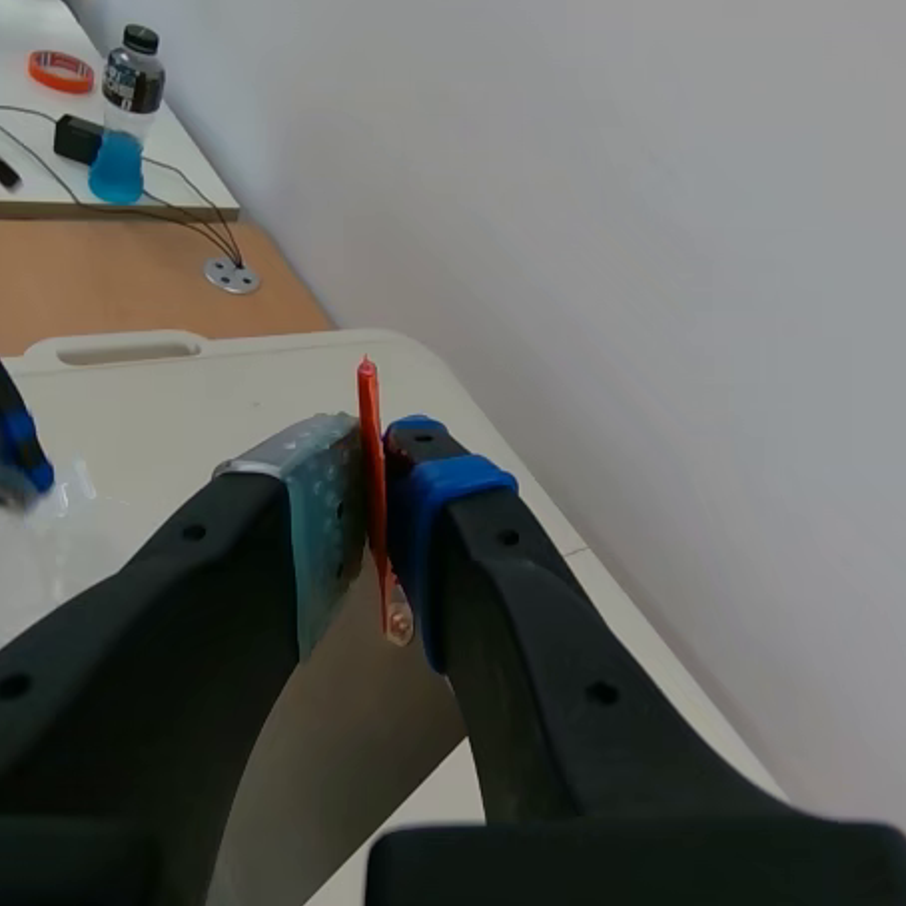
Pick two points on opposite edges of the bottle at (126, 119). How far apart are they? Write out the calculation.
Real size ≈ 22.8 cm
Opposite edges: (110, 202), (145, 26)
Size in the image = √((145 - 110)² + (202 - 26)²) = 179 px
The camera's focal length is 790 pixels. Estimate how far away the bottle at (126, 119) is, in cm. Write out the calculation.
Distance from the camera = focal length · real size / size in the image = 790 · 22.8 / 179 = 100.6 cm
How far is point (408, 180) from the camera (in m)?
0.906
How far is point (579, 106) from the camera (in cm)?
72.5
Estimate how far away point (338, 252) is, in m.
1.028
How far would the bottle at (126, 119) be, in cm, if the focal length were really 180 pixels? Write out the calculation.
Distance from the camera = focal length · real size / size in the image = 180 · 22.8 / 179 = 22.9 cm
